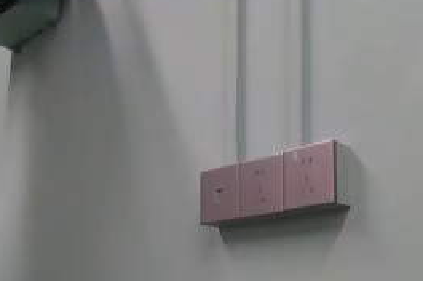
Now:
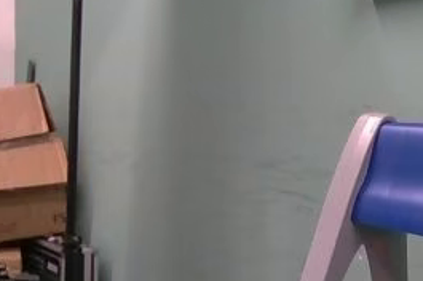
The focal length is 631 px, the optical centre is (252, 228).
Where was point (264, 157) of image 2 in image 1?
out of view
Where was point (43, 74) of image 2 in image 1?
out of view
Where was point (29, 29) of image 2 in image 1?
out of view
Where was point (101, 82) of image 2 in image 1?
out of view
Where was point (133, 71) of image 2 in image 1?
out of view
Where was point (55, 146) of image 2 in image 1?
out of view
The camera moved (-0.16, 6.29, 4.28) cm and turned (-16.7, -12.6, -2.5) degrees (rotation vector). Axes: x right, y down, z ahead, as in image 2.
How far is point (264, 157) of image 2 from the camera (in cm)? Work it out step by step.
In image 1: out of view, so can't triangulate
Depth ≈ 117.8 cm
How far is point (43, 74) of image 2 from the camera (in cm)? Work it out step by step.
In image 1: out of view, so can't triangulate
Depth ≈ 230.6 cm
